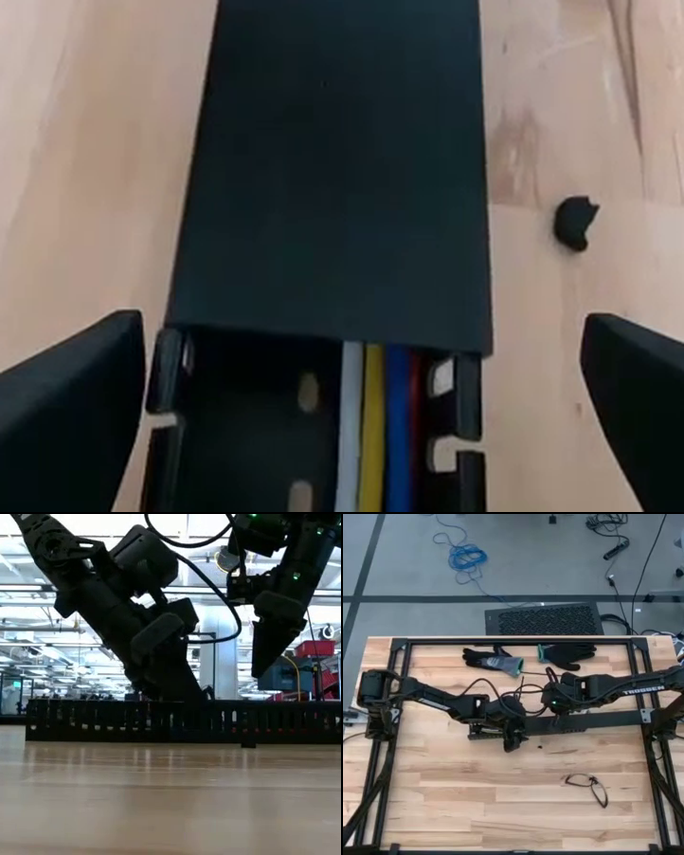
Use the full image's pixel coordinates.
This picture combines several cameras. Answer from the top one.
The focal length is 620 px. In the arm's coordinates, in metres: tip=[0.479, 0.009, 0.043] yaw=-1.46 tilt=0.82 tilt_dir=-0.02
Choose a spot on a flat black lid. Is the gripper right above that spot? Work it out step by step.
Flat black lid: at (333, 102)
Where the gripper would land: (375, 347)
Error right in the picture: about -0.010 m
Error up in the picture: about 0.037 m
Picture right, in the arm's axes = (cos(yaw), sin(yaw)) = (cos(-1.46), sin(-1.46)) = (0.111, -0.994)
Picture up, in the arm's axes = (-sin(yaw), cos(yaw)) = (0.994, 0.111)
Move = error right * picture right + error up * picture up = -0.010 * (0.111, -0.994) + 0.037 * (0.994, 0.111) = (0.036, 0.014) m
New position = tip + move = (0.479, 0.009) + (0.036, 0.014) = (0.515, 0.023) m
Length of the move = sqrt(0.036^2 + 0.014^2) = 0.039 m
Lined up (within 0.02 m)? 0.039 >= 0.02, so no
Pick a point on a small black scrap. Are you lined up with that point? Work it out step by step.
Small black scrap: at (579, 221)
Where the gripper would land: (375, 347)
Error right in the picture: about 0.060 m
Error up in the picture: about 0.043 m
Picture right, in the arm's axes = (cos(yaw), sin(yaw)) = (cos(-1.46), sin(-1.46)) = (0.111, -0.994)
Picture up, in the arm's axes = (-sin(yaw), cos(yaw)) = (0.994, 0.111)
Move = error right * picture right + error up * picture up = 0.060 * (0.111, -0.994) + 0.043 * (0.994, 0.111) = (0.049, -0.055) m
New position = tip + move = (0.479, 0.009) + (0.049, -0.055) = (0.528, -0.046) m
Length of the move = sqrt(0.049^2 + (-0.055)^2) = 0.074 m
Lined up (within 0.02 m)? 0.074 >= 0.02, so no
